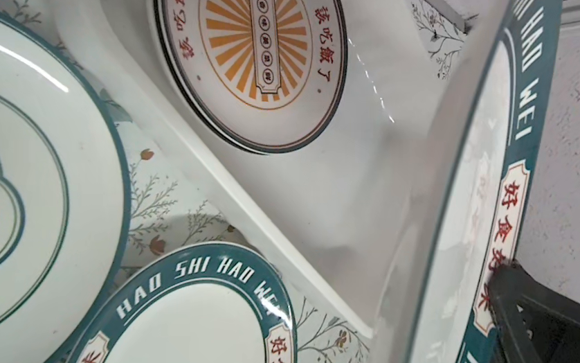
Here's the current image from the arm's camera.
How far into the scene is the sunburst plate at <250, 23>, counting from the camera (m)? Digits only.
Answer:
0.350
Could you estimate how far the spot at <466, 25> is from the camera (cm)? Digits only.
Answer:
72.1
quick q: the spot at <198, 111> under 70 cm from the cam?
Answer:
Yes.
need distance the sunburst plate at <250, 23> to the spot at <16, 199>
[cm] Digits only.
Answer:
18.0
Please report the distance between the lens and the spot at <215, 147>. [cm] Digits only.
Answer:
33.3
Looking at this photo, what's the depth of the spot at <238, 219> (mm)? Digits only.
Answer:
321
